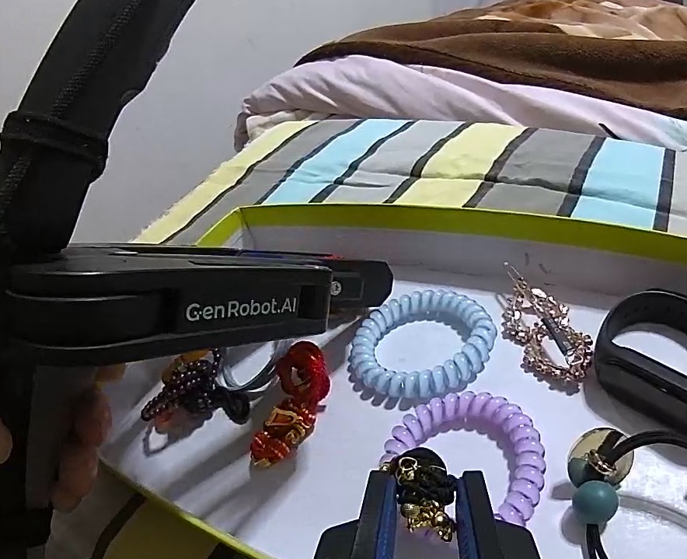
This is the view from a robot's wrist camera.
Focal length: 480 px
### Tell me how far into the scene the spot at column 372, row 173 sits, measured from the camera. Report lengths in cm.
approximately 32.0 cm

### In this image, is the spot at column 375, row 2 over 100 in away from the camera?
no

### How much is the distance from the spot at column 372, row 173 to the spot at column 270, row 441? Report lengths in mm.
approximately 211 mm

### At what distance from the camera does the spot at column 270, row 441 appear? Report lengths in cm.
approximately 15.7 cm

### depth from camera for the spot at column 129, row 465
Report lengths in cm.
approximately 17.9 cm

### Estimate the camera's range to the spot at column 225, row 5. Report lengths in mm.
approximately 1190 mm

